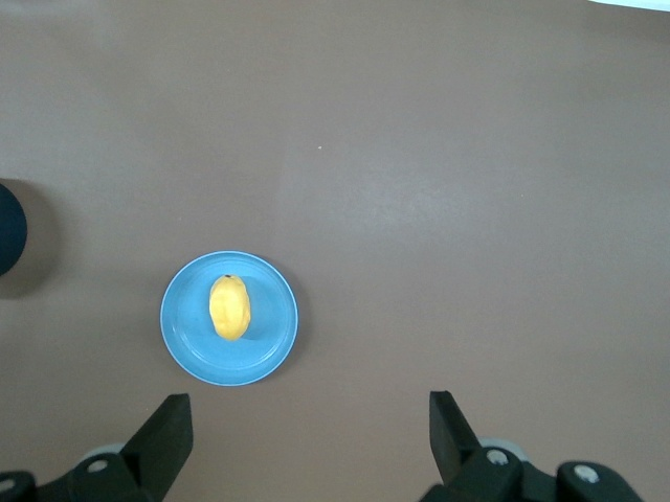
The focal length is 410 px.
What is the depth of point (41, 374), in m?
0.602
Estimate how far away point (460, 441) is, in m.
0.114
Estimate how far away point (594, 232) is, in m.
0.618
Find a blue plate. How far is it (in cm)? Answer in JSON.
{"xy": [220, 361], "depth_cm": 60.1}
